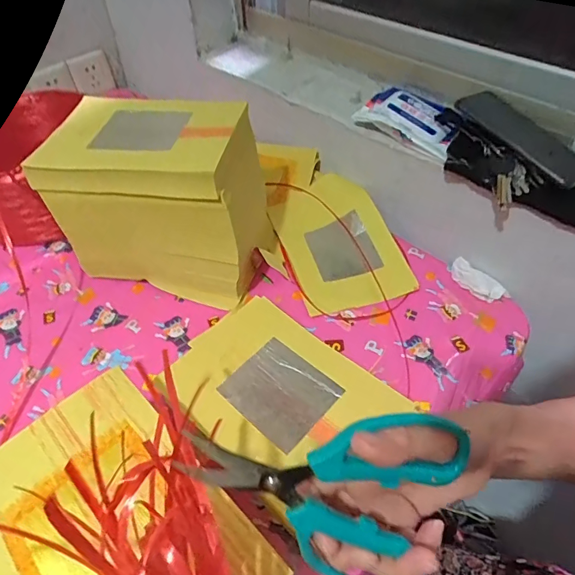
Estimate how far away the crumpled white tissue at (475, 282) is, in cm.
60.0
